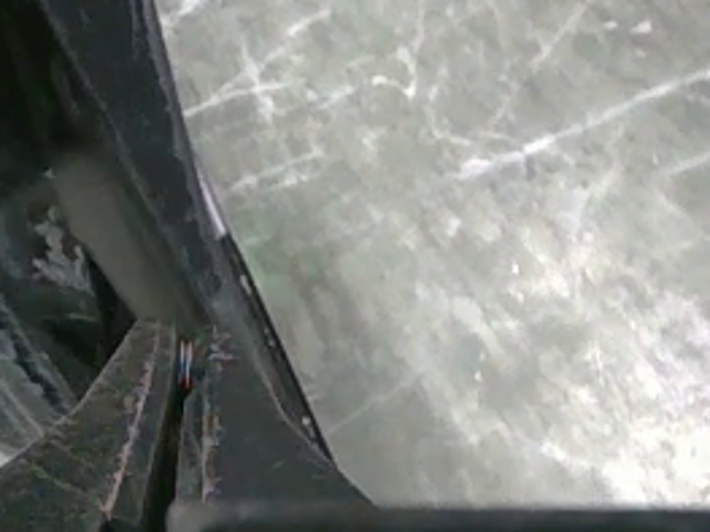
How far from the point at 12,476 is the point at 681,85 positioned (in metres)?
0.377

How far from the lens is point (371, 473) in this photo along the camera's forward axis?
501mm

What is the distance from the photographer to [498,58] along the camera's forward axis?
1.579ft

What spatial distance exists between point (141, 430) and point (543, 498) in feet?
1.198

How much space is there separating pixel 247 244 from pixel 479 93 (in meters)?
0.141

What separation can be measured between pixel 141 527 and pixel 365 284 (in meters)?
0.427

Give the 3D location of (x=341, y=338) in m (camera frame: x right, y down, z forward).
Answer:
(-0.007, 0.031, 0.518)

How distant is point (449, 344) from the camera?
482 millimetres

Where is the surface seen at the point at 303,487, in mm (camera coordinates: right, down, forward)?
(-4, 17, 90)

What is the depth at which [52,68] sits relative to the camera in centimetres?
15.3

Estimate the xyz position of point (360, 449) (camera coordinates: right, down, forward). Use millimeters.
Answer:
(1, 77, 505)

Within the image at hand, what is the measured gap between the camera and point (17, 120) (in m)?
0.159

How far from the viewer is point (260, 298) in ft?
1.807

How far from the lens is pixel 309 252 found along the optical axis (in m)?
0.536

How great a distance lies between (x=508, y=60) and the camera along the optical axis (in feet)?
1.566

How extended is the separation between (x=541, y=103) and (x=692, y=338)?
109 mm

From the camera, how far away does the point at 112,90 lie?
15.2 centimetres

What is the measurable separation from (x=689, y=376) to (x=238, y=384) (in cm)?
33.0
